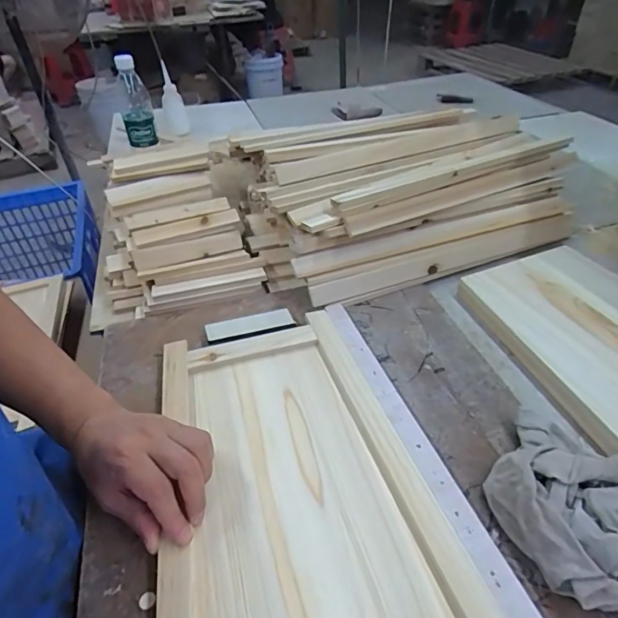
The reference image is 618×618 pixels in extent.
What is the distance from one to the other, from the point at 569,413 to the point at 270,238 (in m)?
0.469

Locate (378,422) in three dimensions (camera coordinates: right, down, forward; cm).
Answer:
(7.1, 11.6, 44.2)

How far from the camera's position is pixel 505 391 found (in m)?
0.493

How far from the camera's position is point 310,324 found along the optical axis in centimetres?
55.1

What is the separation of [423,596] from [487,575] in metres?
0.053

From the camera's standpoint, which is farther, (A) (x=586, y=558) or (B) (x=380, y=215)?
(B) (x=380, y=215)

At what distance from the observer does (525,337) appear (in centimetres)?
53.3

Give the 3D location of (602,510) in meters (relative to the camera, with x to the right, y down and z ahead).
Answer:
(0.230, 0.158, 0.337)

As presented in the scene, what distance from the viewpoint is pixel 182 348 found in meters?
0.521

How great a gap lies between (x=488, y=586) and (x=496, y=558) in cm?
2.3

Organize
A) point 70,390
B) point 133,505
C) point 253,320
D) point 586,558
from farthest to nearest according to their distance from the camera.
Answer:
point 253,320, point 70,390, point 133,505, point 586,558

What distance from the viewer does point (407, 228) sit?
61.5cm

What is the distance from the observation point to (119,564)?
1.194 ft

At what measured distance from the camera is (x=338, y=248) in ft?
1.927

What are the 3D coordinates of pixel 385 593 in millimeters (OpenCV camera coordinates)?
(61, 224, 340)

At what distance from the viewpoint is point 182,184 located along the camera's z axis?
2.327ft

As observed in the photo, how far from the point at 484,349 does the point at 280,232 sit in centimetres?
35.0

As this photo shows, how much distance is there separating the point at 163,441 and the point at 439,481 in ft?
0.820

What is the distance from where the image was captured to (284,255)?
658 millimetres

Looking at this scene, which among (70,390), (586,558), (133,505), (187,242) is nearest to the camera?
(586,558)

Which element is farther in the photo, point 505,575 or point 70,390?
point 70,390

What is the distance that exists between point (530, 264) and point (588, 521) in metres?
0.397

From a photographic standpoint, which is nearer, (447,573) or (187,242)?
(447,573)
